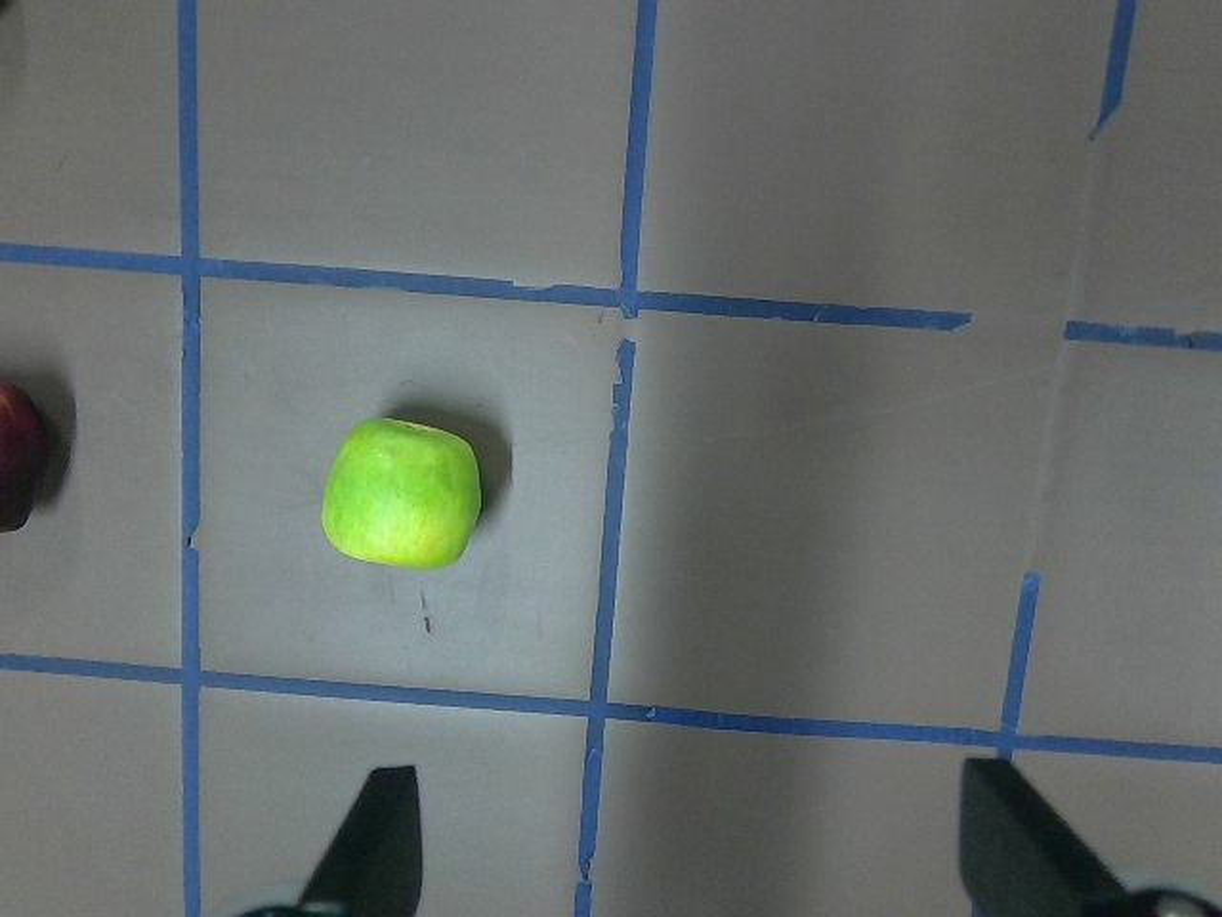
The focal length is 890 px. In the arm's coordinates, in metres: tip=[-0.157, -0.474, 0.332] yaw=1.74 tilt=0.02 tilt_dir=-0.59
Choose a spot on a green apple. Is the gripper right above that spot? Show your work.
Green apple: pixel (401, 505)
Where the gripper would land: (650, 486)
Offset right in the picture ≈ -0.122 m
Offset up in the picture ≈ 0.005 m (measured in the arm's xy plane; from this camera angle, the point appears below the landing spot)
Picture right, in the arm's axes = (cos(yaw), sin(yaw)) = (cos(1.74), sin(1.74)) = (-0.168, 0.986)
Picture up, in the arm's axes = (-sin(yaw), cos(yaw)) = (-0.986, -0.168)
Move = offset right × picture right + offset up × picture up = -0.122 × (-0.168, 0.986) + 0.005 × (-0.986, -0.168) = (0.016, -0.121) m
New position = tip + move = (-0.157, -0.474) + (0.016, -0.121) = (-0.141, -0.595) m
Distance to move = √(0.016² + (-0.121)²) = 0.122 m
Lined up (within 0.02 m)? 0.122 ≥ 0.02, so no
